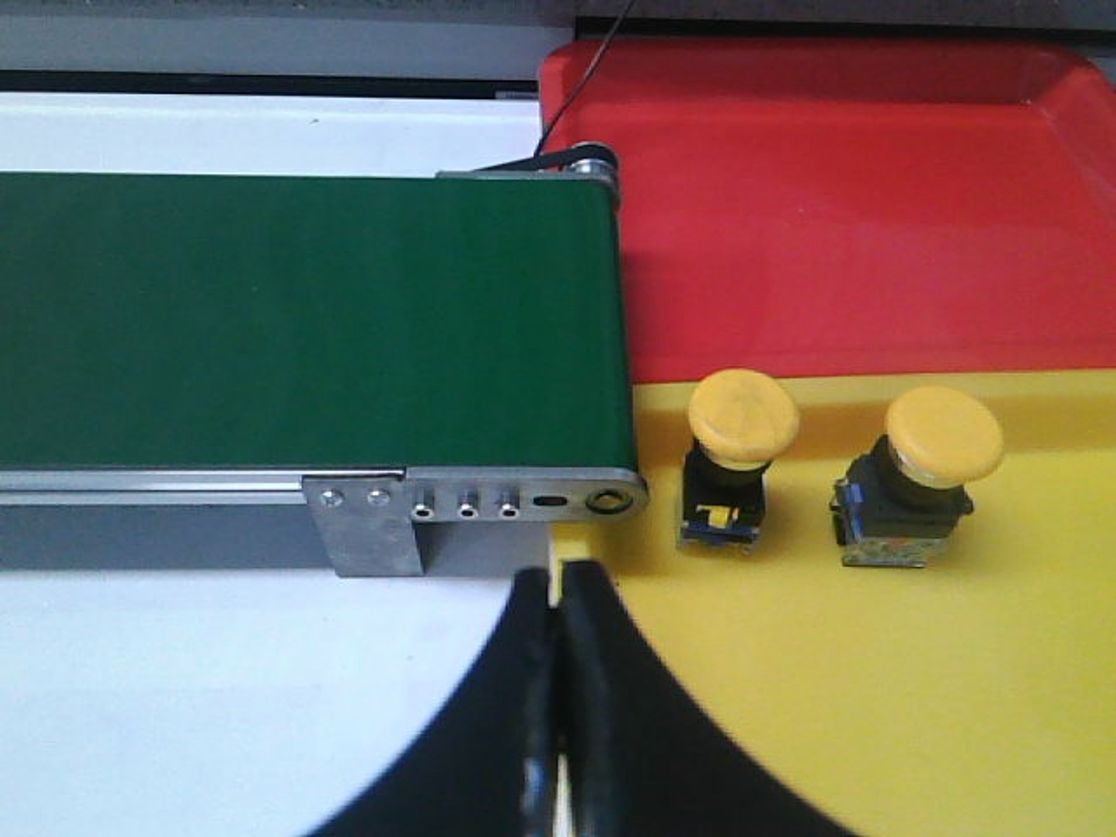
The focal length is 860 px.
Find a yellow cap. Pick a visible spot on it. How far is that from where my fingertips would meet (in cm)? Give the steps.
Where the fingertips would meet: at (575, 633), depth ≈ 11.7 cm
Yellow cap: at (741, 410), depth ≈ 28.8 cm
Forward = object depth − fingertip depth = 28.8 − 11.7 = 17.1 cm
Right of the fingertips ≈ 6.0 cm
Down from the fingertips ≈ -2.8 cm
Total distance = √(forward² + right² + down²) = √(17.1² + 6.0² + (-2.8)²) = 18.3 cm
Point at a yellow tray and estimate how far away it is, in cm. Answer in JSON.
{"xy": [935, 698], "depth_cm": 30.5}
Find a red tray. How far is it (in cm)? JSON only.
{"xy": [846, 208], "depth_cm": 46.8}
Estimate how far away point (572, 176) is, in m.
0.37
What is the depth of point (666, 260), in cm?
44.2
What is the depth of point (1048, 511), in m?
0.35
